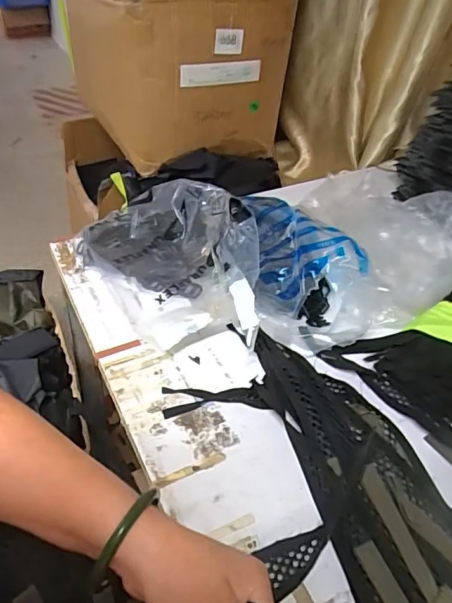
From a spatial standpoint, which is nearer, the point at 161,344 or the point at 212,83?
the point at 161,344

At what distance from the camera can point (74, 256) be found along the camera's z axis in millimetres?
715

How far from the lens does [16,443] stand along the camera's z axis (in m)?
0.313

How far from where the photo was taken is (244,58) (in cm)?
104.9

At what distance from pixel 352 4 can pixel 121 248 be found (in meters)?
0.892

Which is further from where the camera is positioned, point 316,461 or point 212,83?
point 212,83

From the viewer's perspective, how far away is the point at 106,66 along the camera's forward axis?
1046 mm

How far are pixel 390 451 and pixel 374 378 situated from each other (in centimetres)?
10.2

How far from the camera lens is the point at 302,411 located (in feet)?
1.772

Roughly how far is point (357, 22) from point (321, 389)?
2.836 feet

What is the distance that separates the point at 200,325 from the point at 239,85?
2.413 ft

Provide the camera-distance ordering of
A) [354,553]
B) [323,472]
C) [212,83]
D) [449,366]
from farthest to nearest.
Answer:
[212,83], [449,366], [323,472], [354,553]

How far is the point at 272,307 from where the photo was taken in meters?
0.639

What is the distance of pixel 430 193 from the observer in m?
0.836

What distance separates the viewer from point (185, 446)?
1.695ft

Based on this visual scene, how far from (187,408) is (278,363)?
129mm

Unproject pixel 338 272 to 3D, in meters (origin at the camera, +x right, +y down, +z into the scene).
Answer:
(0.172, -0.046, 0.712)

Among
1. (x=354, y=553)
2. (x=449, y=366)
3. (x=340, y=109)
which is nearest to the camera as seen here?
(x=354, y=553)

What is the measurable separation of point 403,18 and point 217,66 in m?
0.433

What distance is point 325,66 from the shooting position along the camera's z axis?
3.820 feet

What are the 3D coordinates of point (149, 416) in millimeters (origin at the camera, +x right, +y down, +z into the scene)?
(-92, 137, 535)

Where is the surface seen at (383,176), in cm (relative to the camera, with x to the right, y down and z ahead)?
(34.3, -27.7, 101.6)

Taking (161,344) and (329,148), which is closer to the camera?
(161,344)
